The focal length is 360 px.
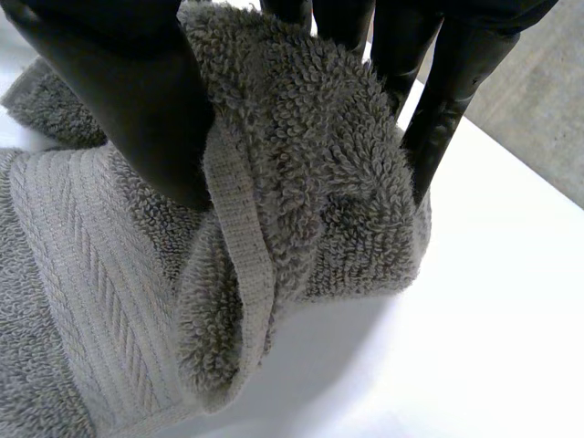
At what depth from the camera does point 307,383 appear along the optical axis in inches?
7.40

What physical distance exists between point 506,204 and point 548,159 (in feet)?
0.64

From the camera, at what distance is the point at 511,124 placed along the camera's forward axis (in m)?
0.61

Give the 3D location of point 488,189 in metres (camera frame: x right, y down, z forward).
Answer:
(0.267, -0.036, 0.477)

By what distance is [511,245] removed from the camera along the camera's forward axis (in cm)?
39.1

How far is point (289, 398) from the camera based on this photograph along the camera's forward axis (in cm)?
18.0

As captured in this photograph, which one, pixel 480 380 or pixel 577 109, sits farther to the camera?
pixel 577 109

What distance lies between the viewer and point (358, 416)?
18.5cm

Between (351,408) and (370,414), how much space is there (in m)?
0.01

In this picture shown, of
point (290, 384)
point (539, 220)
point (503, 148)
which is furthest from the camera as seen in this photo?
point (503, 148)

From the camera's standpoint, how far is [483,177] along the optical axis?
499mm

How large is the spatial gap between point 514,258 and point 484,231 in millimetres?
40

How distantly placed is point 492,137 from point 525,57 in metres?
0.13

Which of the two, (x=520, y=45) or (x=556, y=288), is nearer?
(x=556, y=288)

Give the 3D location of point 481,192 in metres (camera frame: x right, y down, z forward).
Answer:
(0.247, -0.030, 0.459)

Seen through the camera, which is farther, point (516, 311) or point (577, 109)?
point (577, 109)

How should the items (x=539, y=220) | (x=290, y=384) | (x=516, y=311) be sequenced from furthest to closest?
1. (x=539, y=220)
2. (x=516, y=311)
3. (x=290, y=384)

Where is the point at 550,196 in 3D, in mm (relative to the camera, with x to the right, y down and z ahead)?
(396, -29, 539)

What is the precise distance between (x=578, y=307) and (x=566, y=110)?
0.35 metres

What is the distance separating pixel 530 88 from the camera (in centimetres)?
57.9

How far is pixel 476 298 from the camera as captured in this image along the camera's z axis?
296 mm

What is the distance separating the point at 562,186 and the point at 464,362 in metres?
0.48

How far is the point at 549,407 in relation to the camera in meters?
0.24
